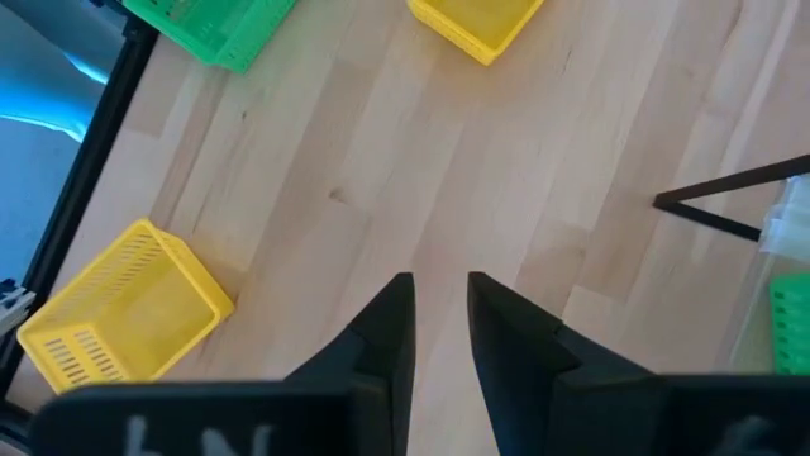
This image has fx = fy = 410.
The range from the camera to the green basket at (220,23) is 16.5in.
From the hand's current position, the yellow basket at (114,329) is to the left.
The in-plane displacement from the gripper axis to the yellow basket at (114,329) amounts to 11.4in to the left and 6.9in down.
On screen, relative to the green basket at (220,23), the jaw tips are lower.
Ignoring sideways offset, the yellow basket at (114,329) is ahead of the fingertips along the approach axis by 9.3in.
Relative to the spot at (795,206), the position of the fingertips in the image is lower.
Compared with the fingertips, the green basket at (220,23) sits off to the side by 7.8in to the left.
